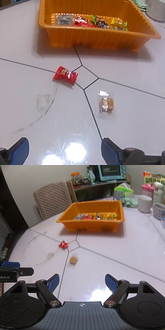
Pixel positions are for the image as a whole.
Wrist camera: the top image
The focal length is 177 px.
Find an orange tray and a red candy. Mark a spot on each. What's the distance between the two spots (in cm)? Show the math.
Orange tray: at (145, 22), depth ≈ 38.6 cm
Red candy: at (65, 74), depth ≈ 31.4 cm
Offset in the image plane ≈ 25.4 cm
Depth offset = 38.6 - 31.4 = 7.2 cm
Straight-line distance = √(offset in the image plane² + depth offset²) = √(25.4² + 7.2²) = 26.4 cm
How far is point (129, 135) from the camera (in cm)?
27.3
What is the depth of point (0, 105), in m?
0.287
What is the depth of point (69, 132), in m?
0.269
